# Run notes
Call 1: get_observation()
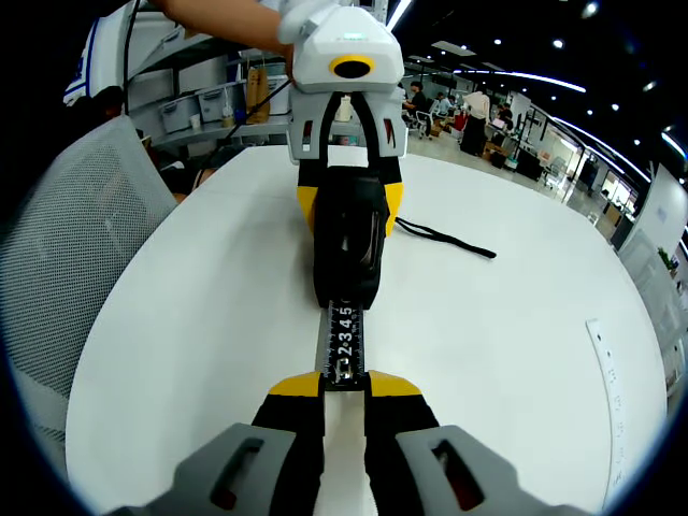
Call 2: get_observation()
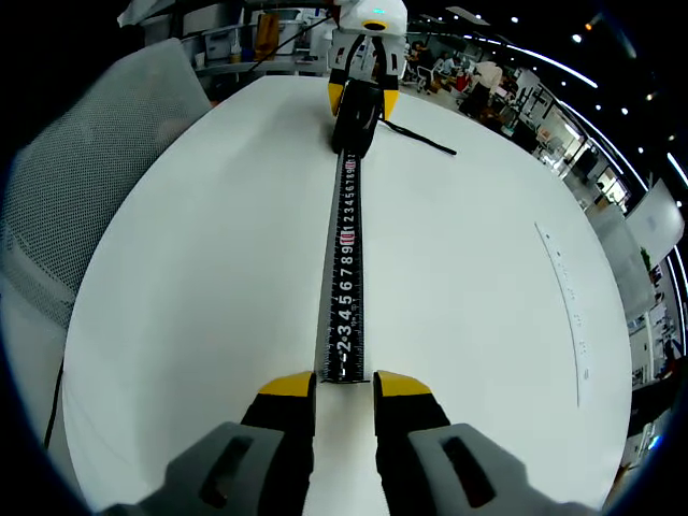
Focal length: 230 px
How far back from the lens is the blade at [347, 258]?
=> Approx. 16.6 cm
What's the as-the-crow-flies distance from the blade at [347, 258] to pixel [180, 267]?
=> Approx. 13.2 cm
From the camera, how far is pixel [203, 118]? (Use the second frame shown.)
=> Approx. 26.5 cm
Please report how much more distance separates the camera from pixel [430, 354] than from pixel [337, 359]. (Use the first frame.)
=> Approx. 2.3 cm
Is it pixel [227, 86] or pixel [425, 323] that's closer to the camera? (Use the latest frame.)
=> Pixel [425, 323]
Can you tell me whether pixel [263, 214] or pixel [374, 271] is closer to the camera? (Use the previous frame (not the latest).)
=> Pixel [374, 271]
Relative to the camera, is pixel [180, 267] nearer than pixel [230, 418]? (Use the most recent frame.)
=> No
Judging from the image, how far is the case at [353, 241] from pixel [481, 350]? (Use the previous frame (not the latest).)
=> Approx. 13.3 cm
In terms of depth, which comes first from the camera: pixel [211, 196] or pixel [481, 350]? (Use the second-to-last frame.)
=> Pixel [481, 350]
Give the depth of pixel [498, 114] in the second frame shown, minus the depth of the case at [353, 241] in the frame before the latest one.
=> 297.4 cm
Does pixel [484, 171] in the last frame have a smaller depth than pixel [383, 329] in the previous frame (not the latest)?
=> No
